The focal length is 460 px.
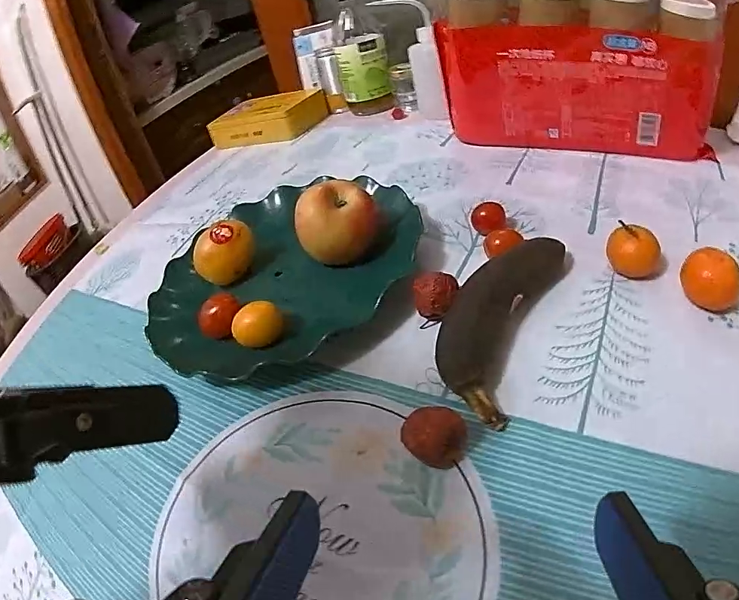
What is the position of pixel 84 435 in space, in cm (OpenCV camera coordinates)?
(-8.4, 3.4, 11.0)

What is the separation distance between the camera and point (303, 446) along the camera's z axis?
258 millimetres

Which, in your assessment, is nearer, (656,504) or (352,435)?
(656,504)

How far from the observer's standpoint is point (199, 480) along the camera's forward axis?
259mm

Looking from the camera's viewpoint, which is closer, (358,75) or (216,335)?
(216,335)

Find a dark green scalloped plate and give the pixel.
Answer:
[379,278]

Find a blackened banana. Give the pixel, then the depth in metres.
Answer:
(493, 316), 0.261 metres

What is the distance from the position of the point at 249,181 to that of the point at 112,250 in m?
0.213

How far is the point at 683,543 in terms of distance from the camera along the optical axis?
0.155m

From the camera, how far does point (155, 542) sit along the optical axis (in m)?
0.233

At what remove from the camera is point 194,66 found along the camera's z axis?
1.441 meters

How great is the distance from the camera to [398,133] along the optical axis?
567 millimetres

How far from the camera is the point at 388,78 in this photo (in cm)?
61.7

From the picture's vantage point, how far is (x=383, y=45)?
0.593 metres

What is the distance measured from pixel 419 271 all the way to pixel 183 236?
31.1 cm

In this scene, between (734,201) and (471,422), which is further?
(734,201)

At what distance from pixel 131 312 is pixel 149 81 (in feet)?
4.163

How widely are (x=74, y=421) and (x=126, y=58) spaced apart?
151.7 cm

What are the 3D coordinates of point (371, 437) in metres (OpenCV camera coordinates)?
(0.000, 0.076, 0.250)
